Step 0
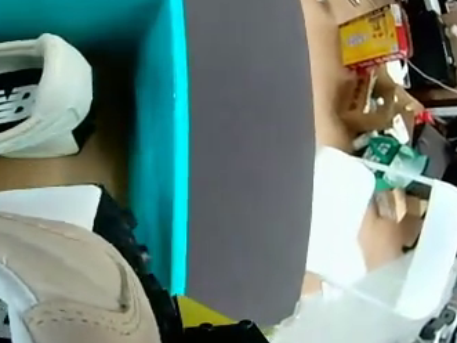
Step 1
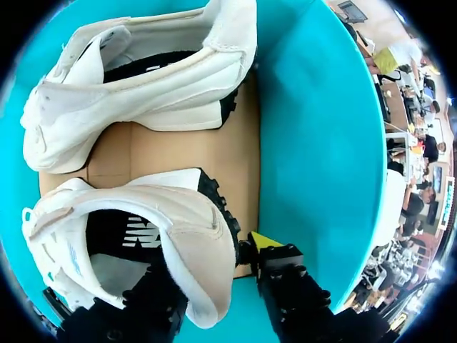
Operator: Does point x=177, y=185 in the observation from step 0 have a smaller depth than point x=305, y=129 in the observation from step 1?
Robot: no
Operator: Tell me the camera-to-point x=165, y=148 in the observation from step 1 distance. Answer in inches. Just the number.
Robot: 5.7
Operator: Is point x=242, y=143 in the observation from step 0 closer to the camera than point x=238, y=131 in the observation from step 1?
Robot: no
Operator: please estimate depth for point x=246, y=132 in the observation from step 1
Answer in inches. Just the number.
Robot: 6.5
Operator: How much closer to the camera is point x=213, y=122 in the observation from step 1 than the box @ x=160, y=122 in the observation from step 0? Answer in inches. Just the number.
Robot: 1.0
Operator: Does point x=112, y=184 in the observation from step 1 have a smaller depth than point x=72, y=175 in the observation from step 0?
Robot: yes
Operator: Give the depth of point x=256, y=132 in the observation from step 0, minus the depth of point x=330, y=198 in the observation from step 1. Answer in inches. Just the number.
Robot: 10.2
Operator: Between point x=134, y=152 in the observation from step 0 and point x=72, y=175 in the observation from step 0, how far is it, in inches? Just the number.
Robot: 2.5
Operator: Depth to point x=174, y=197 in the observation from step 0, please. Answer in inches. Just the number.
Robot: 5.7
